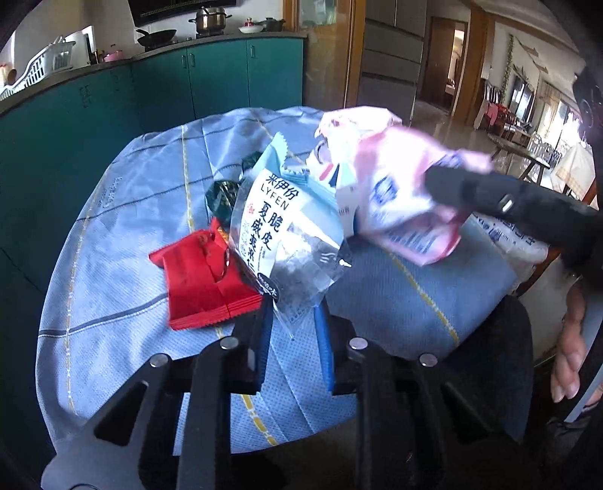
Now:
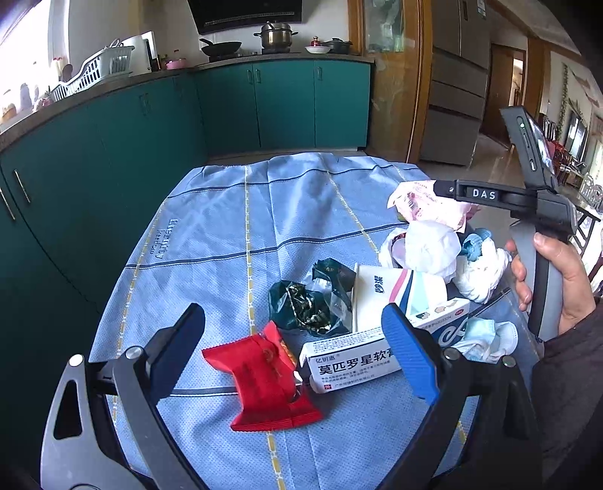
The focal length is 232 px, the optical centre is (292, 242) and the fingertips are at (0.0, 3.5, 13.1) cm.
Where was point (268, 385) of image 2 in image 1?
[197, 267]
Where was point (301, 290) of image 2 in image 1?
[233, 185]
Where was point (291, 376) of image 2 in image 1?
[222, 254]
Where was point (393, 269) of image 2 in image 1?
[319, 163]
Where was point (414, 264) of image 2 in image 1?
[339, 159]
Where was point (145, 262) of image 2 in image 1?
[93, 214]
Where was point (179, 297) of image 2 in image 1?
[125, 230]
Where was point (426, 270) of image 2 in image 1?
[350, 159]
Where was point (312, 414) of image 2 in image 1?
[249, 298]
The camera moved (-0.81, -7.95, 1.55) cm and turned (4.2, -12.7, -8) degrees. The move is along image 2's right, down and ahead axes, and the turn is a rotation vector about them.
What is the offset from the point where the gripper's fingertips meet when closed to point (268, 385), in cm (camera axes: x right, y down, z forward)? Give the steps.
Match in image 1: (197, 267)
Lens distortion: too large to triangulate
Depth ≈ 13.8 cm
Right of the camera ≈ -1.6 cm
Down from the camera ≈ 9.9 cm
Offset = (right, down, depth) − fingertips = (-1.6, 9.9, 13.8) − (0.0, 3.5, 13.1) = (-1.6, 6.4, 0.7) cm
Between the fingers? no
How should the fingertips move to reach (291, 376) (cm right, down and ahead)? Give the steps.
Match in image 1: (222, 254)
Lens distortion: too large to triangulate
Depth ≈ 14.8 cm
Right of the camera ≈ -0.1 cm
Down from the camera ≈ 9.7 cm
Offset = (right, down, depth) − fingertips = (-0.1, 9.7, 14.8) − (0.0, 3.5, 13.1) = (-0.1, 6.2, 1.7) cm
Between the fingers? no
